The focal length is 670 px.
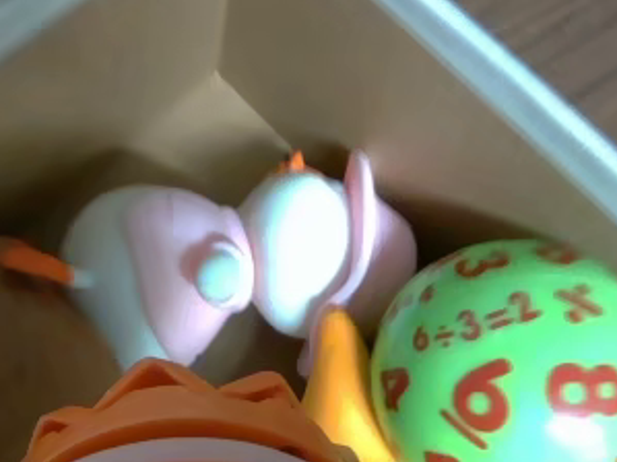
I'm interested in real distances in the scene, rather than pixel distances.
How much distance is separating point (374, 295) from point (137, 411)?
0.115 meters

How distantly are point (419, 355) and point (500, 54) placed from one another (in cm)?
6.5

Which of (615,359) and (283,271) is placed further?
(283,271)

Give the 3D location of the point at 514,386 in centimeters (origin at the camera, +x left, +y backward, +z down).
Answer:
(-3.8, -13.6, 3.0)

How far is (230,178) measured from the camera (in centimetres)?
23.7

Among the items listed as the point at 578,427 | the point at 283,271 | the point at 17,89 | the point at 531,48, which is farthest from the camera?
the point at 531,48

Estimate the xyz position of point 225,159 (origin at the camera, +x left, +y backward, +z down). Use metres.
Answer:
(0.030, -0.239, -0.025)

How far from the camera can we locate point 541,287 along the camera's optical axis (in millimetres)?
145

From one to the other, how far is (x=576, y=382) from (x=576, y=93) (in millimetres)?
170

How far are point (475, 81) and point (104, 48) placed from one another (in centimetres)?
9.2

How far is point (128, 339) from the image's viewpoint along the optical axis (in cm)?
16.4

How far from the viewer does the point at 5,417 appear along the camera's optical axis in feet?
0.419

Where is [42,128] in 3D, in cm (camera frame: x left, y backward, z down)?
(7.4, -17.8, -2.9)

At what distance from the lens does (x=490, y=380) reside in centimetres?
13.8

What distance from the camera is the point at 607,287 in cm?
14.7

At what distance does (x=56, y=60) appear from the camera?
0.525ft

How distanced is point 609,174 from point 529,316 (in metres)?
0.034

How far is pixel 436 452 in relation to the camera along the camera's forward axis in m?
0.144

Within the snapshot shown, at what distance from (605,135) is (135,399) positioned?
0.240m

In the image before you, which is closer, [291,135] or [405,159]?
[405,159]

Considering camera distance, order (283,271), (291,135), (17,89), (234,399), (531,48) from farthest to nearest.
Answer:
(531,48) → (291,135) → (283,271) → (17,89) → (234,399)

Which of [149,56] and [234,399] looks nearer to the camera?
[234,399]

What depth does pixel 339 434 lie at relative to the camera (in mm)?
163
